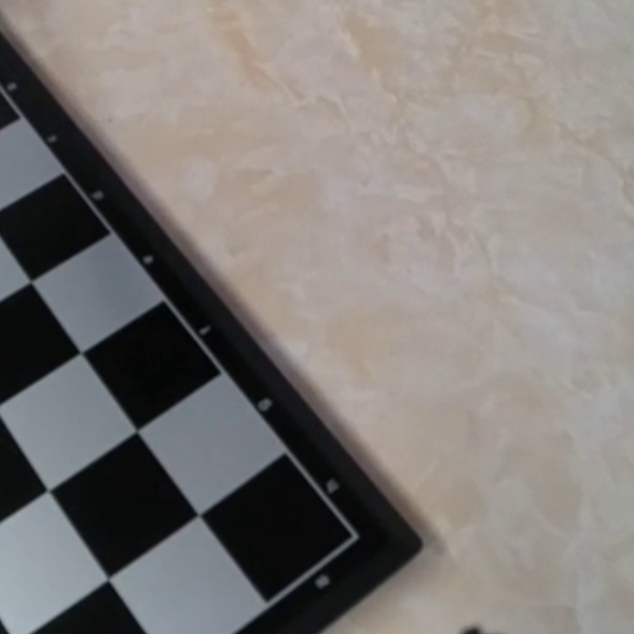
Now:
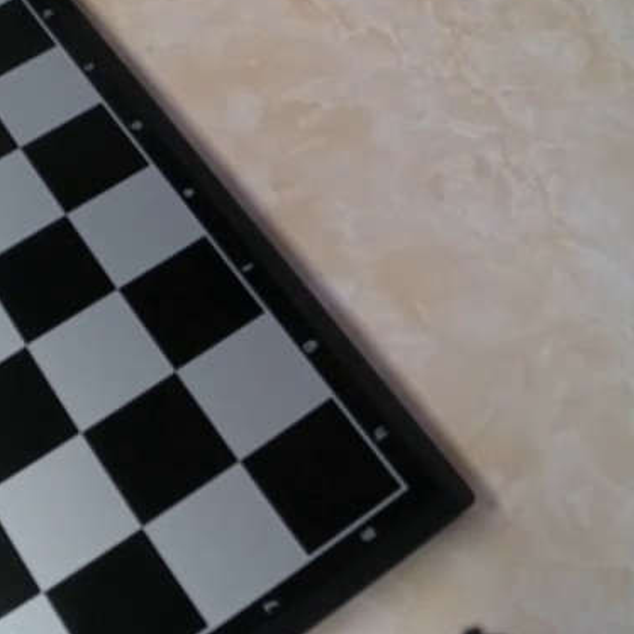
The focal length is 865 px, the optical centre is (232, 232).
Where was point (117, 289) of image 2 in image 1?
[81, 353]
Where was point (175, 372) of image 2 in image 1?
[137, 432]
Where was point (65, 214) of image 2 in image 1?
[30, 282]
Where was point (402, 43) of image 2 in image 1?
[350, 110]
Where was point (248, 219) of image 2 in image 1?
[204, 284]
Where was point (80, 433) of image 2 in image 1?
[48, 491]
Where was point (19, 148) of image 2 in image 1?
out of view
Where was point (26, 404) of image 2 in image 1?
out of view
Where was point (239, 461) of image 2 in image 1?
[199, 515]
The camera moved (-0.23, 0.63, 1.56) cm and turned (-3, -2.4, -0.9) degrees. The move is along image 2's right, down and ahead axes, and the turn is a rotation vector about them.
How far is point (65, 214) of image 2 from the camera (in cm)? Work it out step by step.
Match in image 1: (30, 282)
Lens distortion: small
Without the rotation = (30, 282) rotated by (3, 2.4, 0.9) degrees = (68, 234)
Parallax in y = 234 - 214 = 20 px
Pixels from centre = 234 - 232 = 2 px
Depth = (focal length * move down - pixels from centre * move ahead) / parallax = (865 * 0.63 - 2 * 1.56) / 20 = (544.95 - 3.12) / 20 = 541.83 / 20 = 27.1 cm
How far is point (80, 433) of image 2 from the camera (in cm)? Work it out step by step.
Match in image 1: (48, 491)
Lens distortion: too large to triangulate
Depth ~ 23.5 cm
